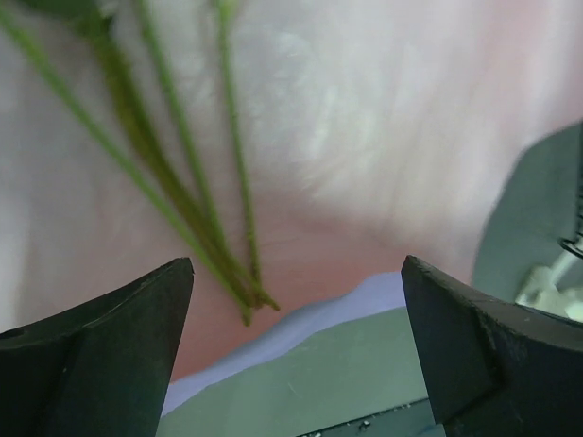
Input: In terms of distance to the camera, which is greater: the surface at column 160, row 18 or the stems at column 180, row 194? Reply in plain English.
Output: The stems at column 180, row 194, I'd say.
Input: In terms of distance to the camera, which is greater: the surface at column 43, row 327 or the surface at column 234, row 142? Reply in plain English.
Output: The surface at column 234, row 142, I'd say.
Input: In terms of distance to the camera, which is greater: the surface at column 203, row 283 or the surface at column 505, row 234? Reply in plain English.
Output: The surface at column 505, row 234, I'd say.
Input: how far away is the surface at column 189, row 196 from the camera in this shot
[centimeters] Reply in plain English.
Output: 19.5 centimetres, roughly.
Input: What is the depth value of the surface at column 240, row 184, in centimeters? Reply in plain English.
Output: The depth is 20.6 centimetres.
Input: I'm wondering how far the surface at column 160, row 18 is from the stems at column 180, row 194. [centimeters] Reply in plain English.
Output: approx 8.1 centimetres
